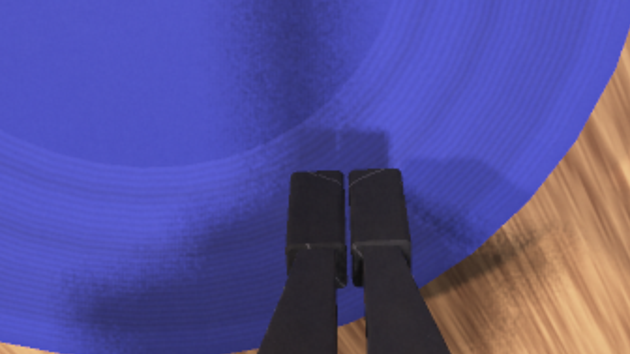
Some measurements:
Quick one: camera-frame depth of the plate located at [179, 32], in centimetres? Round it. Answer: It's 16 centimetres away.
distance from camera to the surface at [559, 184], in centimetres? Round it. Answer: 18 centimetres from the camera.
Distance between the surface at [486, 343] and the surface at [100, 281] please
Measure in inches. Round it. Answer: They're about 4 inches apart.
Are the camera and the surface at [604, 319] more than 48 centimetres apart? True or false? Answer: false
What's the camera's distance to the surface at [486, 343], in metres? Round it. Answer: The camera is 0.21 metres from the surface at [486, 343].
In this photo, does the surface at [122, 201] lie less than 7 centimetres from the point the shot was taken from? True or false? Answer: false
